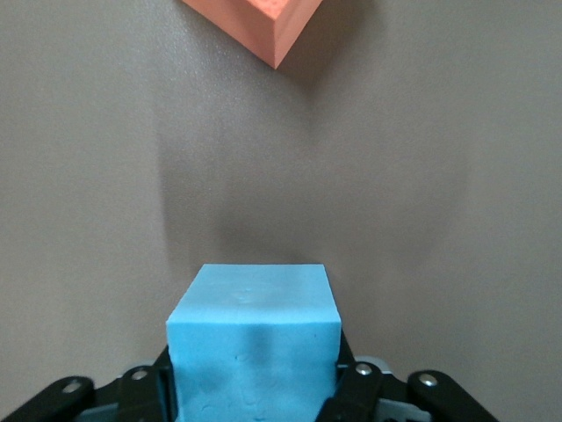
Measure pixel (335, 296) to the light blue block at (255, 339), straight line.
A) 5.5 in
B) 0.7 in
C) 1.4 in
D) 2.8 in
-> D
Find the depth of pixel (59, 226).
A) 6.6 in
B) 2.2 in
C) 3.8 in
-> A
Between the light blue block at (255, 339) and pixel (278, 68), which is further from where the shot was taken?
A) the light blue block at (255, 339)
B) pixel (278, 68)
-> B
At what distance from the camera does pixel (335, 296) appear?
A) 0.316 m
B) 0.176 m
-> B
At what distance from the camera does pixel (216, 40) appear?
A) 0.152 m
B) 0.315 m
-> A
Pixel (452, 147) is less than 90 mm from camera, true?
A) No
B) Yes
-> A
